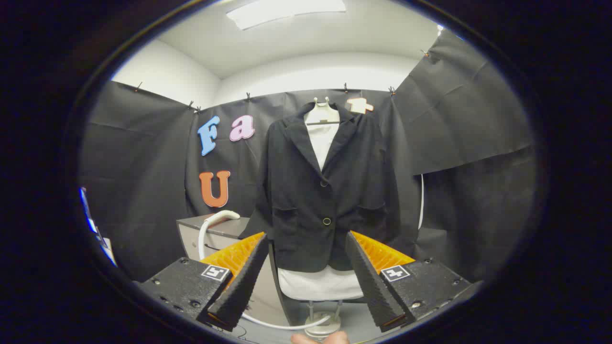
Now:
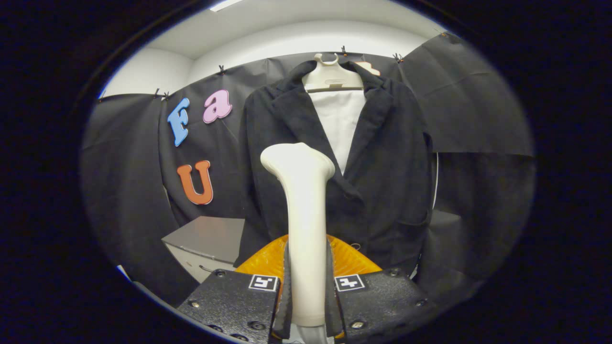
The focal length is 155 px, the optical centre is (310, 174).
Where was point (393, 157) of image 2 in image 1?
[353, 164]
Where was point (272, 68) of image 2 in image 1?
[288, 102]
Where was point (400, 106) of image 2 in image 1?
[363, 132]
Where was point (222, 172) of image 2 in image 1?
[239, 182]
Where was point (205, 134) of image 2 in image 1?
[230, 150]
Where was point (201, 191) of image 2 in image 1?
[217, 195]
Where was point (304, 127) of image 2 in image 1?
[302, 146]
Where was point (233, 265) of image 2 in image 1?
[237, 237]
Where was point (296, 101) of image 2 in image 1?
[298, 130]
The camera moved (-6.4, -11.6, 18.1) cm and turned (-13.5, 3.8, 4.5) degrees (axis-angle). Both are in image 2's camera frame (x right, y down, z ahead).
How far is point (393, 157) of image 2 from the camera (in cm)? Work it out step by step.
Match in image 1: (353, 164)
Lens distortion: too large to triangulate
Estimated depth ~ 26.5 cm
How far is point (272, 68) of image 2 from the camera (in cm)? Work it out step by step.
Match in image 1: (288, 102)
Lens distortion: too large to triangulate
Estimated depth ~ 63.5 cm
